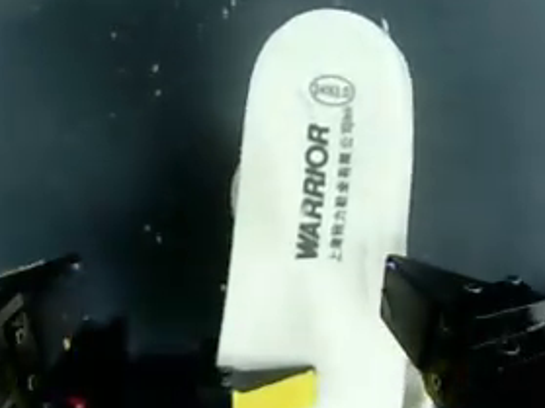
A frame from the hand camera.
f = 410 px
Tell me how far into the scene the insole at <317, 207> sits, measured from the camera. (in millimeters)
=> 158 millimeters
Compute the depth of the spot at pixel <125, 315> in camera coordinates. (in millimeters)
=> 342 millimeters
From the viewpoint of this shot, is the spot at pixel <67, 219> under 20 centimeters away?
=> No
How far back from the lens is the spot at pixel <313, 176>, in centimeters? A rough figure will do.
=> 16 centimeters
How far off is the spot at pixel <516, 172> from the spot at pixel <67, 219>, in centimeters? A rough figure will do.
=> 37 centimeters
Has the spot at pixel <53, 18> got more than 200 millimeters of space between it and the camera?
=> Yes
